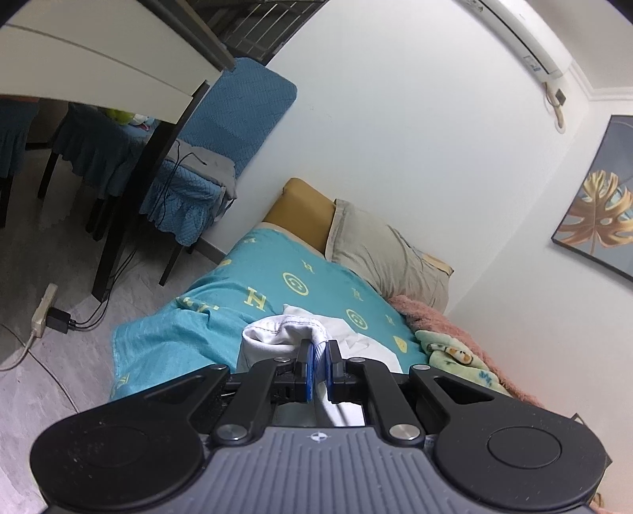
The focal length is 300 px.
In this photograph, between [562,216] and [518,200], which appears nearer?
[562,216]

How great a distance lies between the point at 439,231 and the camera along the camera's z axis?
1.37m

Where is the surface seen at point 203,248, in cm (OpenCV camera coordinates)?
(-56.5, -13.8, 136.5)

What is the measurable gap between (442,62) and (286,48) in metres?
0.76

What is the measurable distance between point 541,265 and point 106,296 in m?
1.75

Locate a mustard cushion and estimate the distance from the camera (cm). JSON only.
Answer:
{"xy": [301, 214], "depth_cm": 116.2}

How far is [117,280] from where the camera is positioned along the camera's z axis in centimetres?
83.6

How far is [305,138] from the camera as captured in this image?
1.21 m

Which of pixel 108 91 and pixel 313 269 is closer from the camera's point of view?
pixel 108 91

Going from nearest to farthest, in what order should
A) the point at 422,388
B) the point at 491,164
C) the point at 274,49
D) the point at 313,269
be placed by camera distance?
the point at 422,388 < the point at 313,269 < the point at 274,49 < the point at 491,164

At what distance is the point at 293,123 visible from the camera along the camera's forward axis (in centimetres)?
118.7

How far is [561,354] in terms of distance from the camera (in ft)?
2.65

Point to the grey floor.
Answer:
[48,395]

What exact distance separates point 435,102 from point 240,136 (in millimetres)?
921

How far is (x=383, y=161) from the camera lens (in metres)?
1.25

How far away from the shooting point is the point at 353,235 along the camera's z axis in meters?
1.14

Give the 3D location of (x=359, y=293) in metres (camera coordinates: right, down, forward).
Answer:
(0.138, 0.057, 1.005)

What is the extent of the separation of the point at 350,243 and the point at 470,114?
935 millimetres

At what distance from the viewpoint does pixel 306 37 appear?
1034mm
